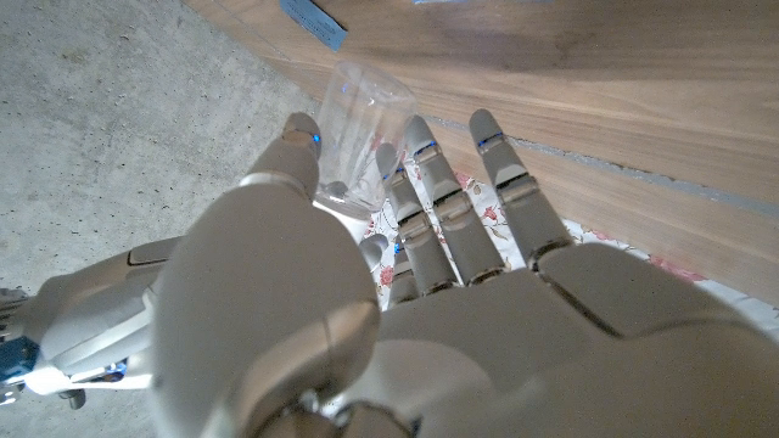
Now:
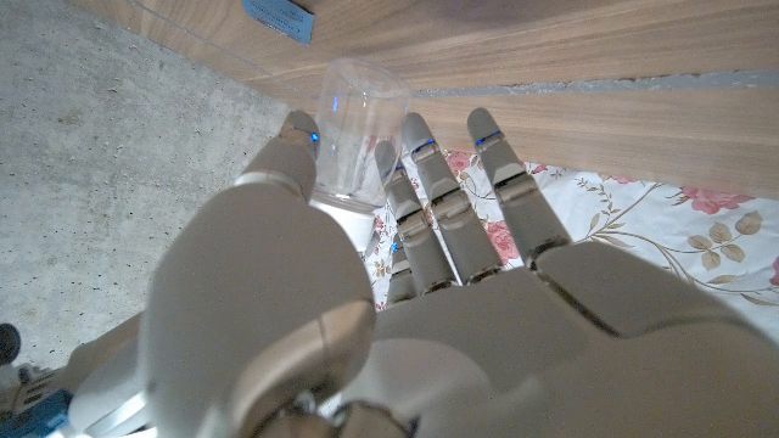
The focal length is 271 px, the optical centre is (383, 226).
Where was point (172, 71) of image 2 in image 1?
[189, 30]
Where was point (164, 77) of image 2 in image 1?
[180, 34]
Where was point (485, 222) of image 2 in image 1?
hidden
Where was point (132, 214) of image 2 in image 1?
[124, 166]
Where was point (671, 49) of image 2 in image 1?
[654, 155]
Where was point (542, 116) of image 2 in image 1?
[539, 168]
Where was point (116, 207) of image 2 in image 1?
[108, 155]
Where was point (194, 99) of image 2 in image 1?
[206, 62]
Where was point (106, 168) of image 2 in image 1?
[105, 114]
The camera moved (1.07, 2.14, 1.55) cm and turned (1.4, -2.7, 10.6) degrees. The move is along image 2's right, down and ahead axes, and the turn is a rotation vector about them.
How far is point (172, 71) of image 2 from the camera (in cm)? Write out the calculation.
Same point in image 1: (189, 30)
Lens distortion: small, but non-square pixels can throw off triangulation
Depth ~ 57.8 cm
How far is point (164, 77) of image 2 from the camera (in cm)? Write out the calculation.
Same point in image 1: (180, 34)
Lens distortion: small, but non-square pixels can throw off triangulation
Depth ~ 57.4 cm
